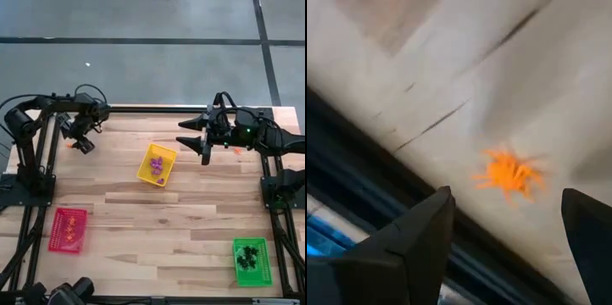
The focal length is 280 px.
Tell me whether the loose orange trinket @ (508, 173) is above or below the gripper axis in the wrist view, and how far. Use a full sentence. Looking through the wrist camera, the vertical separation between the gripper's forward line and the loose orange trinket @ (508, 173) is 0.4 inches up.
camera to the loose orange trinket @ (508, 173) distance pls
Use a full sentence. From the lens, the loose orange trinket @ (508, 173) is about 4.4 inches away.
